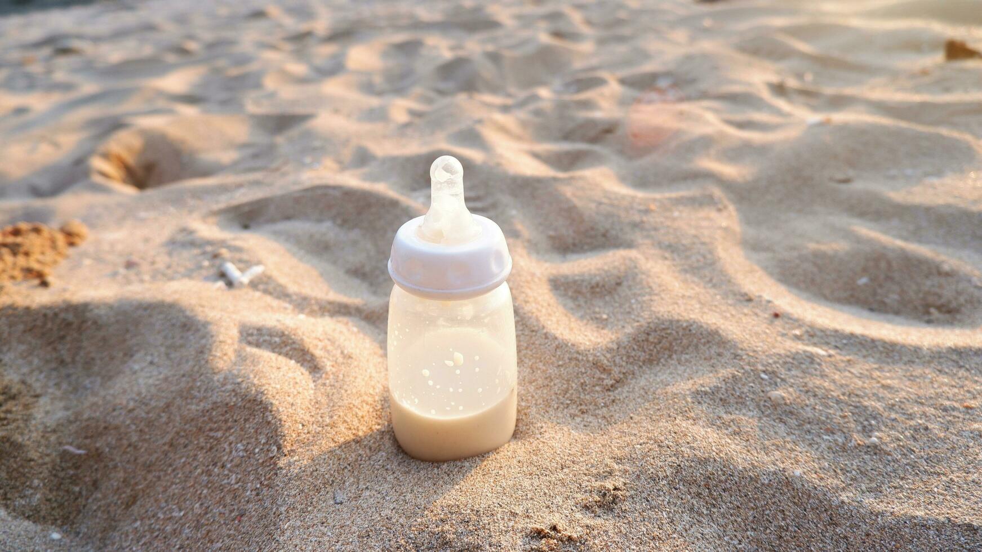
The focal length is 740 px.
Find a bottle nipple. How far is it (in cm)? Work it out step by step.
Location: (448, 207)
Opposite edges: (445, 155), (450, 245)
Apparent size = √((450 − 445)² + (245 − 155)²) = 90 px
Physical size ≈ 3.8 cm
Distance from the camera = focal length × physical size ÷ apparent size = 740 × 3.8 ÷ 90 = 31.2 cm
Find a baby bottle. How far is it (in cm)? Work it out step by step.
Location: (450, 329)
Opposite edges: (447, 155), (453, 459)
Apparent size = √((453 − 447)² + (459 − 155)²) = 304 px
Physical size ≈ 14.3 cm
Distance from the camera = focal length × physical size ÷ apparent size = 740 × 14.3 ÷ 304 = 34.8 cm
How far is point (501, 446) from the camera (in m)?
0.366
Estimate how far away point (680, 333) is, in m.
0.428
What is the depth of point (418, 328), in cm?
35.5
